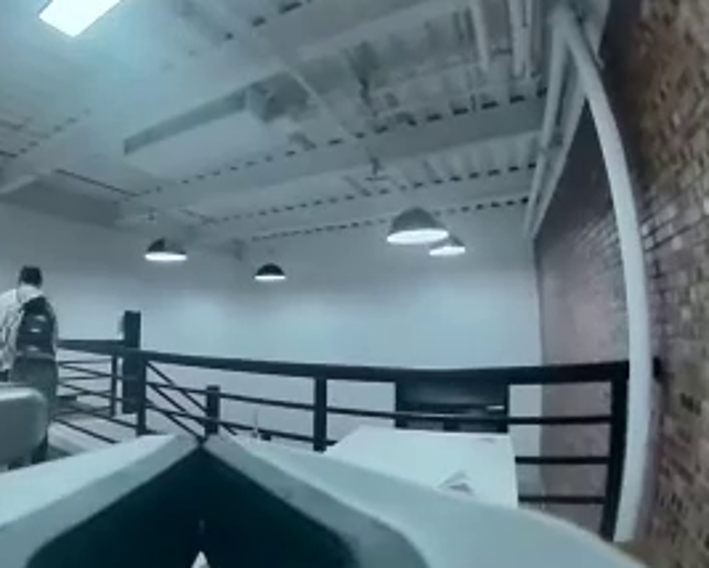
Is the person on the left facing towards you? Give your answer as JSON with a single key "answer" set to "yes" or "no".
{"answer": "no"}
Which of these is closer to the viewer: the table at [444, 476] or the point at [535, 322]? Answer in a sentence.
The table at [444, 476] and the point at [535, 322] differ in depth, and the closer of them is the table at [444, 476].
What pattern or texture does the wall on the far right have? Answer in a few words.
Rows of exposed bricks
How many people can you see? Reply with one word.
One
